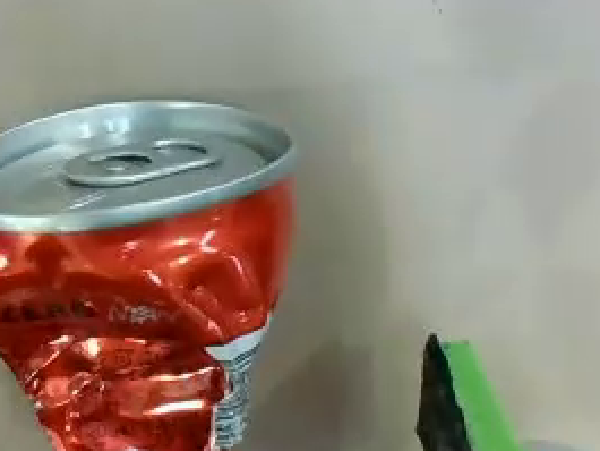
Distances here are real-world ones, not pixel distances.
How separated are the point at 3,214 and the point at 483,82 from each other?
0.304ft

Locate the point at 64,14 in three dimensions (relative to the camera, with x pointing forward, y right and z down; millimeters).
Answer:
(131, -39, -36)

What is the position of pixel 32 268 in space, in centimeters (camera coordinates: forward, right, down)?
(9.5, -3.2, 0.5)

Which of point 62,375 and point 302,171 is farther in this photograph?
point 302,171

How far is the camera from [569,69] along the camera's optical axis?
6.02 inches

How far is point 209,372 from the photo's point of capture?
10.6cm

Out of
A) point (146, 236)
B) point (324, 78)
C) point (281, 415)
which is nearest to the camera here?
point (146, 236)

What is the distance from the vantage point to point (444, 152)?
15.3 centimetres

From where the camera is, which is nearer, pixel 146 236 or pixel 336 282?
pixel 146 236

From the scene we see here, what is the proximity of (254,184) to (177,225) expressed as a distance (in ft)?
0.038

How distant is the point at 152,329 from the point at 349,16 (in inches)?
2.74

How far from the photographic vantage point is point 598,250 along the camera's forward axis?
16.8 cm

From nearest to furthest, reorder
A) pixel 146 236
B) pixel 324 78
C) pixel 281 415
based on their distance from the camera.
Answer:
pixel 146 236 < pixel 324 78 < pixel 281 415

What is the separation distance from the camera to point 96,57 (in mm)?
135

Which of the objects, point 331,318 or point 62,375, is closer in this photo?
point 62,375

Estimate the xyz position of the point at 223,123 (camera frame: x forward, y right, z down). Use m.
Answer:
(0.132, -0.012, -0.017)

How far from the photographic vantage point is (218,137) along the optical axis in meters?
0.128

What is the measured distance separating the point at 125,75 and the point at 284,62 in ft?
0.091

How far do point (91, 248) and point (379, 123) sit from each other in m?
0.070

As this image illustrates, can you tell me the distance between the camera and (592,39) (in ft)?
0.498

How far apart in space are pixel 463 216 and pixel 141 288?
8.0cm

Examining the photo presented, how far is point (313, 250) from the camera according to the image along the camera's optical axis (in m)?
0.155

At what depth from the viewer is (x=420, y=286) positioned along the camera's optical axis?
0.162 m
